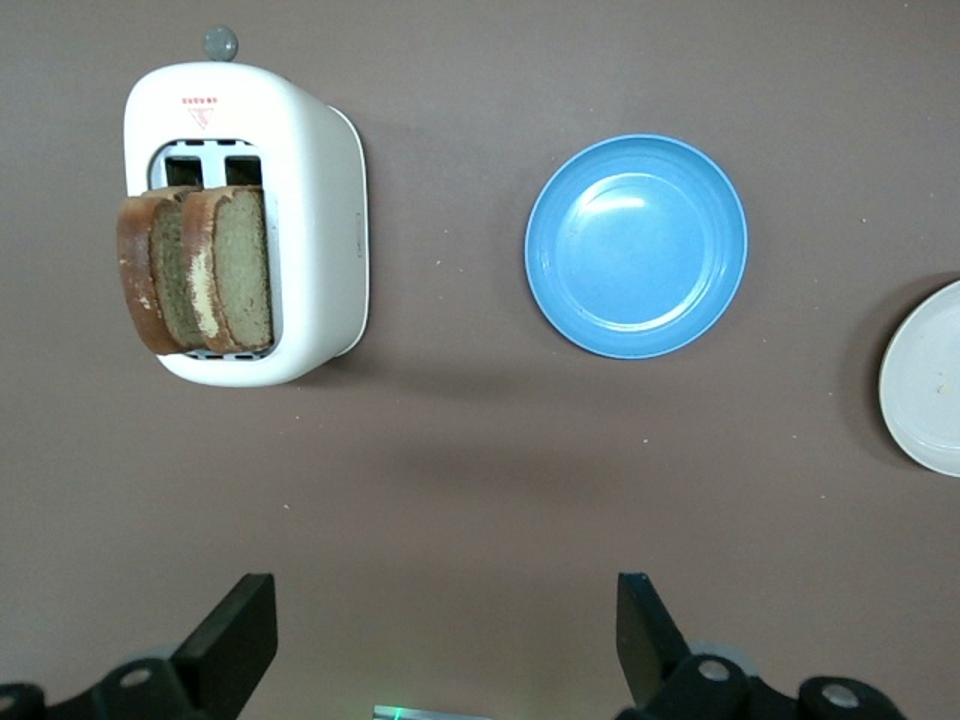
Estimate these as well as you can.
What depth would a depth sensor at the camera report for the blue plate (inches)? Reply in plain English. Approximately 20.9 inches.
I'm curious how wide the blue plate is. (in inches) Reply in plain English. About 7.7 inches.
